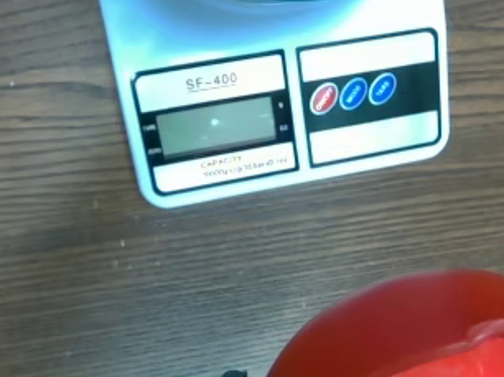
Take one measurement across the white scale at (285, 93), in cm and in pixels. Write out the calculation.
Real size ≈ 15.0 cm
Edge pixels: (113, 64), (442, 2)
Size in the image = √((442 − 113)² + (64 − 2)²) = 335 px
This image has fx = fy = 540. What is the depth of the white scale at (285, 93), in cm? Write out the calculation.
Distance = focal length × real size / size in the image = 540 × 15.0 / 335 = 24.2 cm
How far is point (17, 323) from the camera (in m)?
0.26
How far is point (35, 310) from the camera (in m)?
0.26
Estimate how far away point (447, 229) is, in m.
0.29
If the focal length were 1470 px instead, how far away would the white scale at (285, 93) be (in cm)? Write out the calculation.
Distance = focal length × real size / size in the image = 1470 × 15.0 / 335 = 65.8 cm
